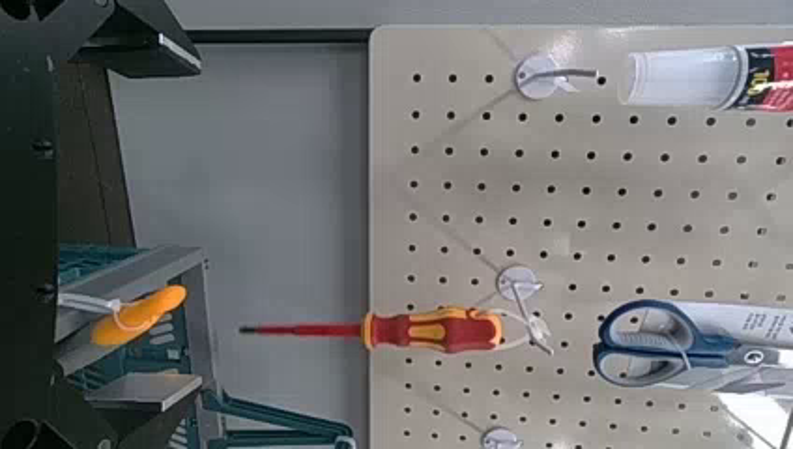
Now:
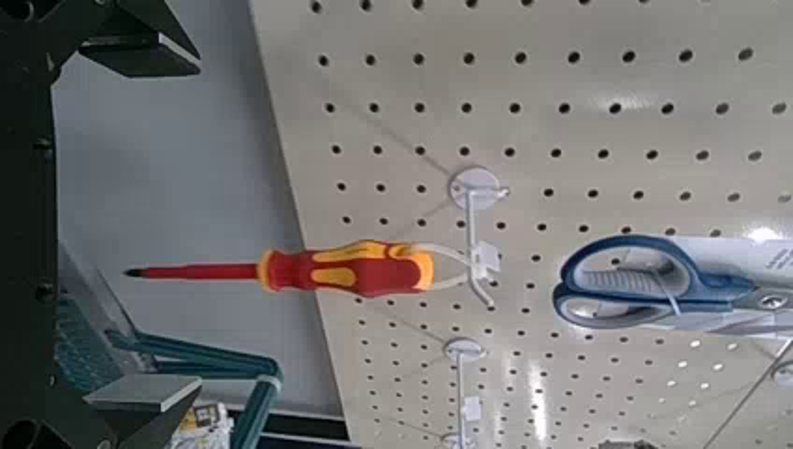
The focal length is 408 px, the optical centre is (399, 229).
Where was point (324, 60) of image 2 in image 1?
[414, 184]
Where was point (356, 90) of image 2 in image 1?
[434, 205]
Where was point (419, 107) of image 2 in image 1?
[479, 219]
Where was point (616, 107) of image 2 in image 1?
[617, 224]
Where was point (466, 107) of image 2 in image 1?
[513, 221]
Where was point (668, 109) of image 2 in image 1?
[652, 227]
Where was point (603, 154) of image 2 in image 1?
[611, 258]
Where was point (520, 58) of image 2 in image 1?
[550, 190]
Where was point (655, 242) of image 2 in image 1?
[664, 305]
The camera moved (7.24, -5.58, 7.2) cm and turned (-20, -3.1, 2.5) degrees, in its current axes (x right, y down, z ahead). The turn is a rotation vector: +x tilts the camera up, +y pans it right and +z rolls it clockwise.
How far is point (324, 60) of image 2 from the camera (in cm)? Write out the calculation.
Match in image 1: (414, 184)
Lens distortion: small
Without the rotation = (414, 184) rotated by (20, 3.1, -2.5) degrees = (434, 26)
Parallax in x = 434 - 324 = 110 px
Pixels from centre = 434 - 399 = 35 px
Depth = (focal length * move right - pixels from centre * move ahead) / parallax = (408 * 7.24 - 35 * 7.2) / 110 = (2953.92 - 252) / 110 = 2701.92 / 110 = 24.6 cm
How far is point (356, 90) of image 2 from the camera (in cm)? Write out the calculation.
Match in image 1: (434, 205)
Lens distortion: small
Without the rotation = (434, 205) rotated by (20, 3.1, -2.5) degrees = (456, 50)
Parallax in x = 456 - 356 = 100 px
Pixels from centre = 456 - 399 = 57 px
Depth = (focal length * move right - pixels from centre * move ahead) / parallax = (408 * 7.24 - 57 * 7.2) / 100 = (2953.92 - 410.4) / 100 = 2543.52 / 100 = 25.4 cm
